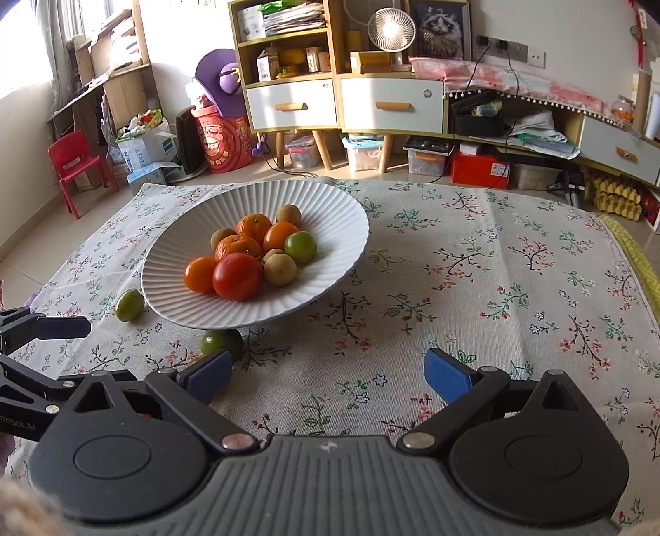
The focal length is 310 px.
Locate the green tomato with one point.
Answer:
(220, 343)

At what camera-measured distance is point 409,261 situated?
0.888 feet

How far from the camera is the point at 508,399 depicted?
7.6cm

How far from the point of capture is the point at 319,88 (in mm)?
949

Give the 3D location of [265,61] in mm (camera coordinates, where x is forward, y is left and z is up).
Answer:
(930, 233, 828)

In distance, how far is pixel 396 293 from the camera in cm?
24.5

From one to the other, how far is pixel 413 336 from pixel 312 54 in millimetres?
1203

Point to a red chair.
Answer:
[74,164]

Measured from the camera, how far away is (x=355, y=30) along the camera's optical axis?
2.901ft

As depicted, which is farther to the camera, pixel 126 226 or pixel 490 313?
pixel 126 226

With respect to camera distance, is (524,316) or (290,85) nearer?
(524,316)

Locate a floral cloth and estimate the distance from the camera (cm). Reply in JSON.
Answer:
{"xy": [495, 288], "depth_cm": 22.9}

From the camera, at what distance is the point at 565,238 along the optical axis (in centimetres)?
26.9

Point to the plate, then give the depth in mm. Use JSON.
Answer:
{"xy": [330, 215], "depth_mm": 290}

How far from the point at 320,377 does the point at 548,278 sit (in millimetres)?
221

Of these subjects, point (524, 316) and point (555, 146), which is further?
point (555, 146)

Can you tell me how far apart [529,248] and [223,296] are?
11.41 inches

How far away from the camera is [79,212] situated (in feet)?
4.536

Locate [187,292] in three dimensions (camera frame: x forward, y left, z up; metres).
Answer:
(0.239, 0.118, -0.010)

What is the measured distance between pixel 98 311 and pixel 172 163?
1399 mm

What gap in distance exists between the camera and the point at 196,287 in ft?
0.758
